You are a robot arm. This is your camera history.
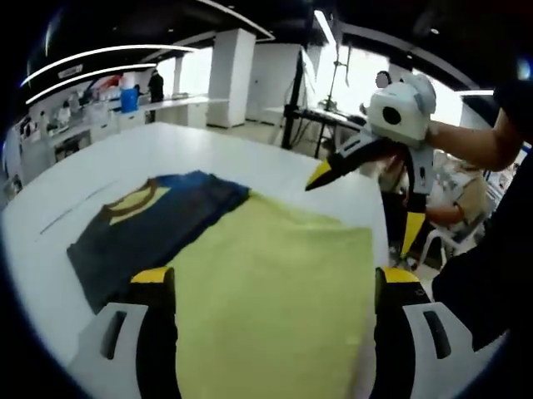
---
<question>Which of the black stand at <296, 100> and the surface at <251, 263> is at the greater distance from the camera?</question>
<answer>the black stand at <296, 100></answer>
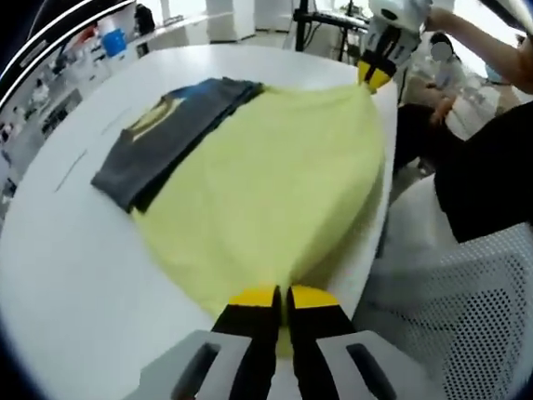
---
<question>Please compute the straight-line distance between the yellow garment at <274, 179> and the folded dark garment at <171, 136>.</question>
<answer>18.4 cm</answer>
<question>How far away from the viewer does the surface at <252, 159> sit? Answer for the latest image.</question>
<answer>24.0 cm</answer>
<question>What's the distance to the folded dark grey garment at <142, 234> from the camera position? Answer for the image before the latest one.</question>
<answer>19.4 cm</answer>
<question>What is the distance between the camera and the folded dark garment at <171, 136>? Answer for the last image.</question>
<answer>27.3 cm</answer>
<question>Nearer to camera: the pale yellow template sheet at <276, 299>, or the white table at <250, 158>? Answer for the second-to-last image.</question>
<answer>the pale yellow template sheet</answer>
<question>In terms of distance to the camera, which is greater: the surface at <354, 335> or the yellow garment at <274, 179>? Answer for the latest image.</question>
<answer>the yellow garment at <274, 179></answer>
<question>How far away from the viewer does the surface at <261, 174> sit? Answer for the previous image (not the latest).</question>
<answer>39.9 cm</answer>
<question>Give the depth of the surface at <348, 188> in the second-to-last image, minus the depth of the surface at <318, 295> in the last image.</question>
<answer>31.2 cm</answer>
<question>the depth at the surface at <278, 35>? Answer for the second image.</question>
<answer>328.5 cm</answer>
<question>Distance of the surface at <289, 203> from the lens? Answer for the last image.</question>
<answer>18.6 cm</answer>
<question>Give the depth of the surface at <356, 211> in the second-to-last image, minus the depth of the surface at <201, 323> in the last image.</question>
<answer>17.8 cm</answer>
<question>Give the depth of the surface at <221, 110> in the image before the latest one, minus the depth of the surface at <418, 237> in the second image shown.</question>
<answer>353.6 cm</answer>
